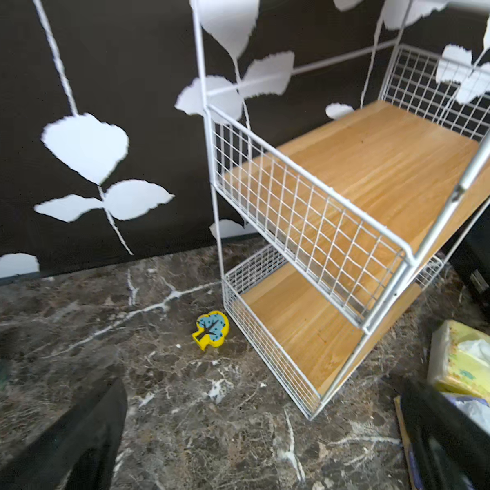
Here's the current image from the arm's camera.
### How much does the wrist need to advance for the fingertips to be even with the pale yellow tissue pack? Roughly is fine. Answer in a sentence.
The pale yellow tissue pack lies ahead of the gripper tips, along the gripper axis, by 194 millimetres.

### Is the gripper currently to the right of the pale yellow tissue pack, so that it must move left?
No

